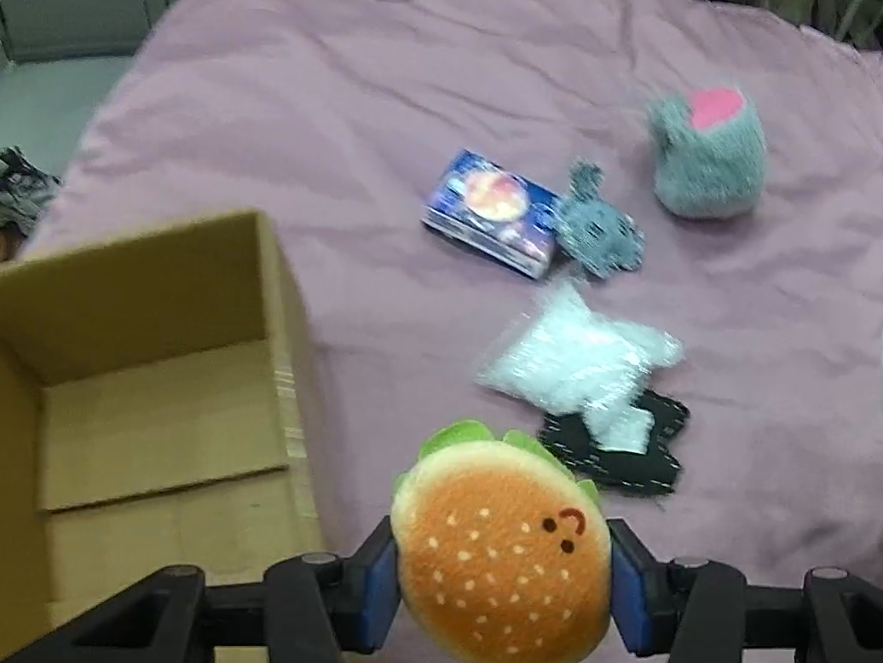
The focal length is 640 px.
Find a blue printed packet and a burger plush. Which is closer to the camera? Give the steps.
Blue printed packet: pixel (493, 214), depth ≈ 33.7 cm
Burger plush: pixel (503, 555), depth ≈ 11.9 cm
Compare the depths: 11.9 < 33.7
Closer to the camera: burger plush
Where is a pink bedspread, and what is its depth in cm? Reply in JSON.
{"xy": [812, 257], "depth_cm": 37.2}
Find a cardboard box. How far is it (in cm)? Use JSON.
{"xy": [2, 359], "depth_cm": 23.0}
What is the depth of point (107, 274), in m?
0.223
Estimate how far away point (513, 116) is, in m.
0.398
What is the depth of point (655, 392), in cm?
30.9
